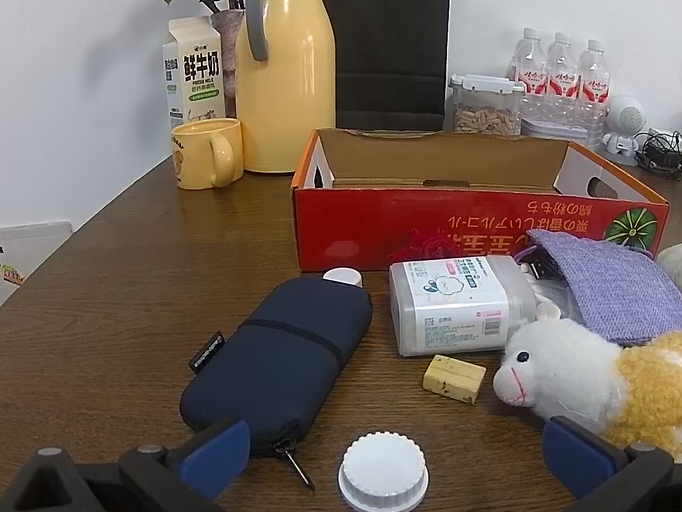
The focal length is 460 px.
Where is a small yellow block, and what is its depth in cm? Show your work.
Position in the image: (454, 379)
Endpoints: (426, 370), (480, 387)
Size in pixels = √((480 - 426)² + (387 - 370)²) = 57 px
Physical size ≈ 3.1 cm
Depth = focal length × physical size / size in pixels = 460 × 3.1 / 57 = 25.0 cm
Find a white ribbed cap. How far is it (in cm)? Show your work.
Position in the image: (383, 473)
Endpoints: (337, 475), (428, 475)
Size in pixels = 428 - 337 = 91 px
Physical size ≈ 4.0 cm
Depth = focal length × physical size / size in pixels = 460 × 4.0 / 91 = 20.2 cm
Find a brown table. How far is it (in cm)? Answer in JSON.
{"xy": [91, 339], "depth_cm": 28.0}
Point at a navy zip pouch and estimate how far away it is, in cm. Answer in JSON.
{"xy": [283, 351], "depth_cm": 23.7}
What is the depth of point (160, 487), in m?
0.074
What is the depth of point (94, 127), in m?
0.744
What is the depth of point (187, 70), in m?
0.554
